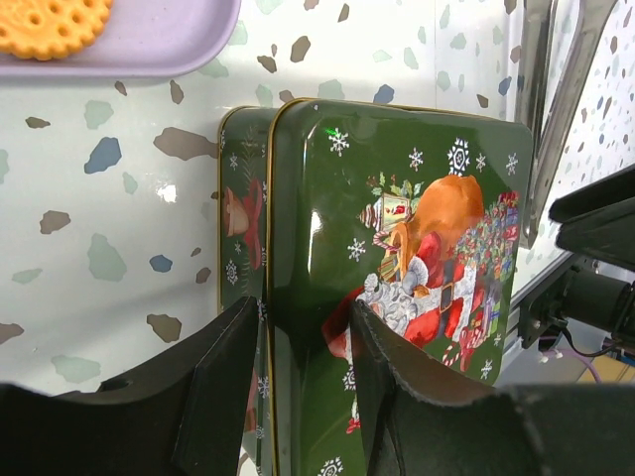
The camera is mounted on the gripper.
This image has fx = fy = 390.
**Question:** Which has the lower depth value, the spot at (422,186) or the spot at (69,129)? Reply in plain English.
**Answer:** Comparing the spot at (422,186) with the spot at (69,129), the nearer to the camera is the spot at (69,129).

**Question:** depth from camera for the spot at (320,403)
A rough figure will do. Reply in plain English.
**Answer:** The distance from the camera to the spot at (320,403) is 150 mm.

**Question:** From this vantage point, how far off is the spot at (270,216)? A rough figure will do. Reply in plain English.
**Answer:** The depth of the spot at (270,216) is 136 mm.

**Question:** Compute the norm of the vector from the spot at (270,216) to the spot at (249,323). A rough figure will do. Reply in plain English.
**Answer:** The segment joining the spot at (270,216) and the spot at (249,323) has a length of 37 mm.

